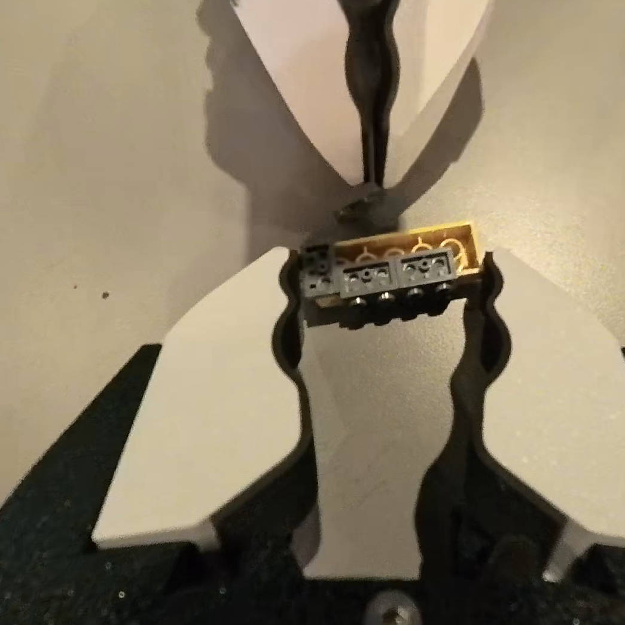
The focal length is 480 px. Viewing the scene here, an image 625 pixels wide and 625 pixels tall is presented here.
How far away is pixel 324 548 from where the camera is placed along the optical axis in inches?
5.24

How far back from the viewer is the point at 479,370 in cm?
13.3

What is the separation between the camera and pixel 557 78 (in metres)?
0.147

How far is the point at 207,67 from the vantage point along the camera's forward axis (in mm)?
181

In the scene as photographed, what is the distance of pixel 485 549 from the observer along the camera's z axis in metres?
0.122

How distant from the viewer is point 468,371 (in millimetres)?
133
